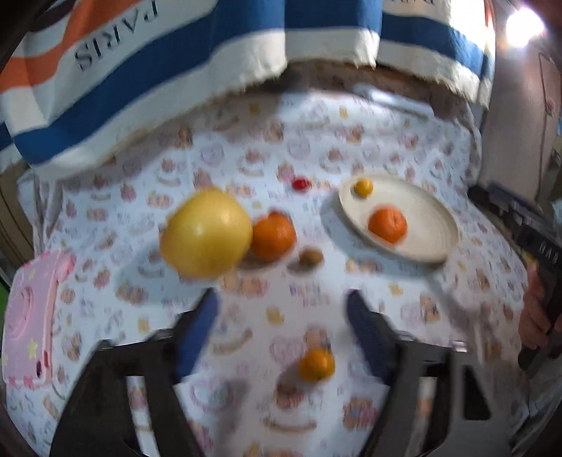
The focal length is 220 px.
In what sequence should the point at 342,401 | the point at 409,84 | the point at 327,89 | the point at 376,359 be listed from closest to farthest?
the point at 376,359
the point at 342,401
the point at 327,89
the point at 409,84

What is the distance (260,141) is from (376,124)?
0.194 m

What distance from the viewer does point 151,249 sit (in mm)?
244

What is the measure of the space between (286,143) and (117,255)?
0.294m

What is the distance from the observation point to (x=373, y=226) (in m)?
0.232

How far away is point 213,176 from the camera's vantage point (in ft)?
1.037

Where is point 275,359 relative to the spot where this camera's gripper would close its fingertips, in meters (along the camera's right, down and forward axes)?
(-0.004, 0.070, 0.029)

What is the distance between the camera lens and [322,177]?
35.2 centimetres

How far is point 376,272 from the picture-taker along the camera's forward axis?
8.82 inches

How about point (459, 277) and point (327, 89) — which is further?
point (327, 89)

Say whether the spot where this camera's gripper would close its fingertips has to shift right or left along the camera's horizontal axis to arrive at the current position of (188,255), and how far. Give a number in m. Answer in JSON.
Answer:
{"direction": "left", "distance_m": 0.074}

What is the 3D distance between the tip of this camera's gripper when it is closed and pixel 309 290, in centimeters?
8.8

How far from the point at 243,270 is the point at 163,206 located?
0.612 feet

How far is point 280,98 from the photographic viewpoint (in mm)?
261

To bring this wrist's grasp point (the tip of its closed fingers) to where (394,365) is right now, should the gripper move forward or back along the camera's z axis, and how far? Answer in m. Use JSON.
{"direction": "back", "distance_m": 0.074}

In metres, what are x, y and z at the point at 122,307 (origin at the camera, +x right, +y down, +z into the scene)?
(-0.173, 0.080, 0.181)

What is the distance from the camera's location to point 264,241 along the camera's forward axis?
0.211m

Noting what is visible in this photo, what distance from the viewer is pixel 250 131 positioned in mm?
281

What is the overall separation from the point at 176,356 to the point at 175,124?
295 mm

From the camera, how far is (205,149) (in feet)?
0.938

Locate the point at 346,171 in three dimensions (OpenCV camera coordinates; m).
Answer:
(0.118, -0.112, 0.358)

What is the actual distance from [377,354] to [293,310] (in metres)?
0.132

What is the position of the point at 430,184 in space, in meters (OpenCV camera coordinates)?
(0.336, -0.113, 0.386)

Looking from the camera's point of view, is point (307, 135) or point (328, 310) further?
point (307, 135)

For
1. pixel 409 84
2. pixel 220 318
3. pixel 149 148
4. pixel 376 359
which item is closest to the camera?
pixel 376 359

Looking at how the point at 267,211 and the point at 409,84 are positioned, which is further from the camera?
the point at 409,84

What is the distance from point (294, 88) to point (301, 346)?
0.330 meters
